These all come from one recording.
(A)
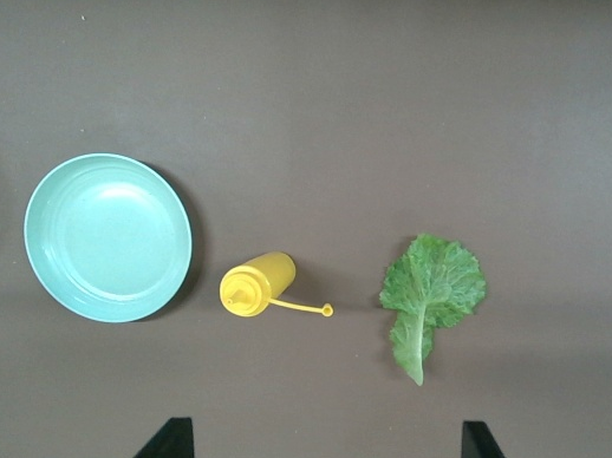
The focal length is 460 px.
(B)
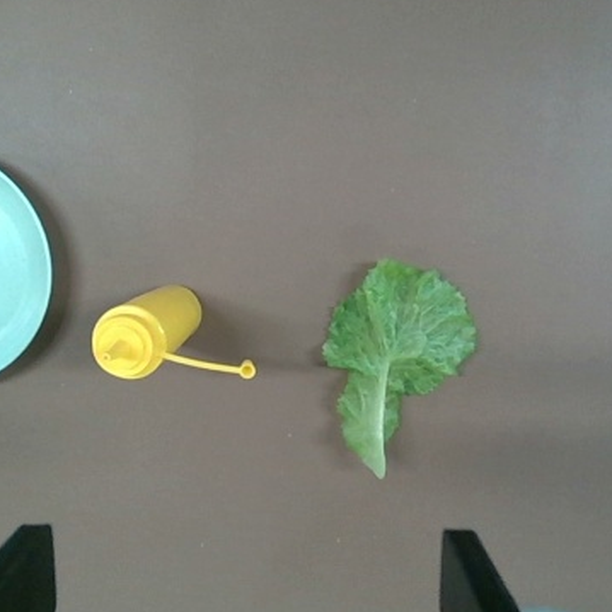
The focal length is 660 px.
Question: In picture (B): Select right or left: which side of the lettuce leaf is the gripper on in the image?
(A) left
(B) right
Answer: (A)

